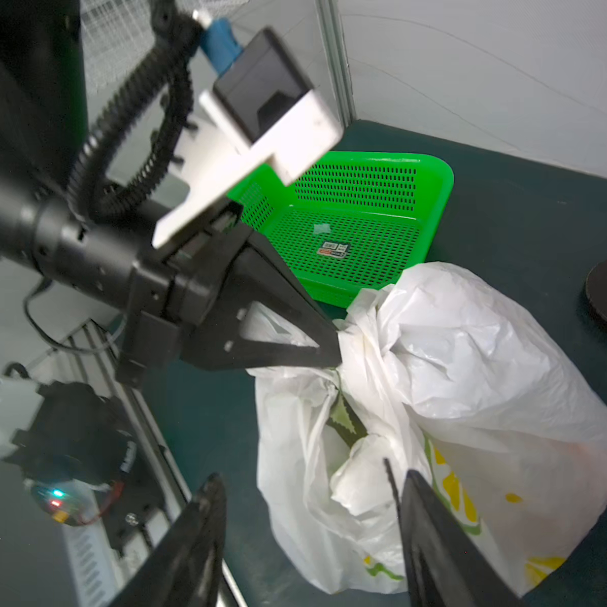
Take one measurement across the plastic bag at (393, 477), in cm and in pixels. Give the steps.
Physical span: about 19.6 cm
Edges: (286, 554), (566, 355)
Span in the image = sqrt((566 - 286)^2 + (554 - 355)^2) = 344 px
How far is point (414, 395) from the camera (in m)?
0.18
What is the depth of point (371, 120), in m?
0.84
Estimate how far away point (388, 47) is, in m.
0.68
